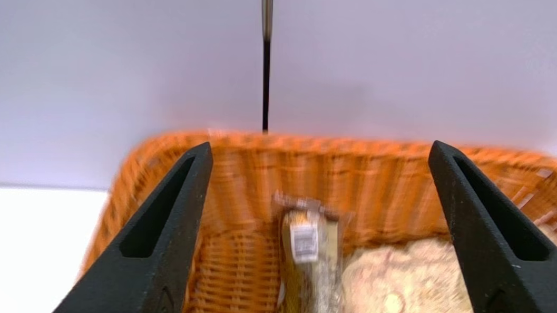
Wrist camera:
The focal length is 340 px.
<question>What is the depth value of the wrapped snack at (311,271)? A rough figure will do.</question>
<answer>20 centimeters</answer>
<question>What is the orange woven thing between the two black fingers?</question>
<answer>It is a basket.</answer>
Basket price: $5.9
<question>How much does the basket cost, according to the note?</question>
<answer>The basket costs $5.9.</answer>
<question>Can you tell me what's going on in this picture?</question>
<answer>Two black gripper fingers are positioned over an orange woven basket holding a narrow brownish-yellow packet and a pale, speckled item, with a plain light grey surface behind.</answer>
<question>How much farther from the camera is the spot at (212,176) than the spot at (536,78)? A rough figure will do.</question>
<answer>5 centimeters</answer>
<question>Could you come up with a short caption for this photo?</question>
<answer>A gripper reaches toward packaged items in an orange woven basket.</answer>
